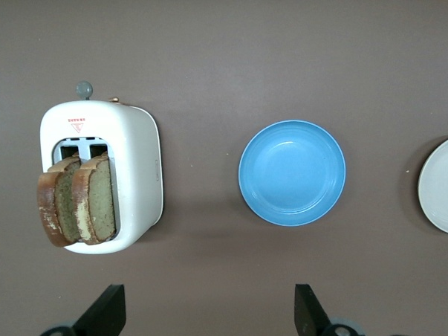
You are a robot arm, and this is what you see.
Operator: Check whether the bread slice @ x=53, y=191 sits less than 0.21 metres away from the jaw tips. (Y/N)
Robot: N
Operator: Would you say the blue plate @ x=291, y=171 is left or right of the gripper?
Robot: I'd say right.
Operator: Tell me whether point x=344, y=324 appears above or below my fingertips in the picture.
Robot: In the picture, point x=344, y=324 is below the fingertips.
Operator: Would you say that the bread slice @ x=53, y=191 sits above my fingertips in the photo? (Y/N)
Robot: Y.
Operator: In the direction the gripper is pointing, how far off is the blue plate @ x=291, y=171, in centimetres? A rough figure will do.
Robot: 39 centimetres.
